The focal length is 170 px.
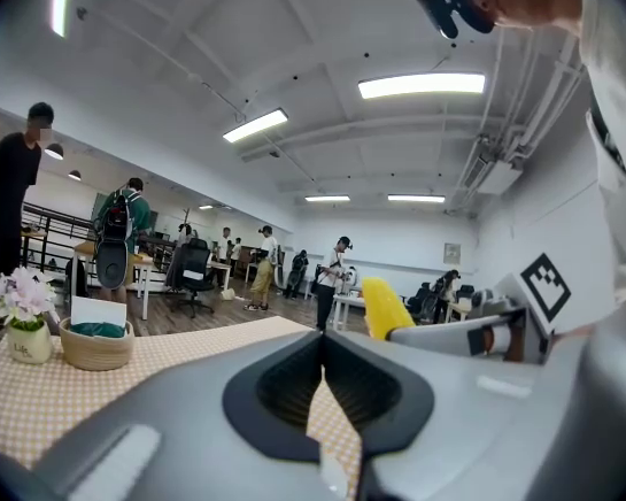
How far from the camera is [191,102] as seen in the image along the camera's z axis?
2216 mm

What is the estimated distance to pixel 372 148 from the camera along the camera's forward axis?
2.867m

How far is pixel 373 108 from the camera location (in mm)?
2066

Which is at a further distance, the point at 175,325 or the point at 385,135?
the point at 385,135

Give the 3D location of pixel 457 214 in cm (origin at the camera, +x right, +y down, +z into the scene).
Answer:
(386.1, -94.1, 376.2)

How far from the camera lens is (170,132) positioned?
2225mm

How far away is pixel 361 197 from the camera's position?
4.620 meters

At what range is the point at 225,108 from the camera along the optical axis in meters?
2.402

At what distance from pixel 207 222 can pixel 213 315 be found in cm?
397.6

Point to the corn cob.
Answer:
[388, 309]

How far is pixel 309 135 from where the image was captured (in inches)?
108.61

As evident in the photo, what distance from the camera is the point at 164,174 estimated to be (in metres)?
2.353

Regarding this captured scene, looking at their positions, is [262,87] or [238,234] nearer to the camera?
[262,87]

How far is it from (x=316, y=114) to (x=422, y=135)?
1.726 meters

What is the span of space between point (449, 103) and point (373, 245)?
3628mm

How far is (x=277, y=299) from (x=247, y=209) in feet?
7.830

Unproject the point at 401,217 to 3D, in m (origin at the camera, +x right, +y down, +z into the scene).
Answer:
(2.425, -0.890, 4.394)

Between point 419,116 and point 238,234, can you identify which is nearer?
point 419,116
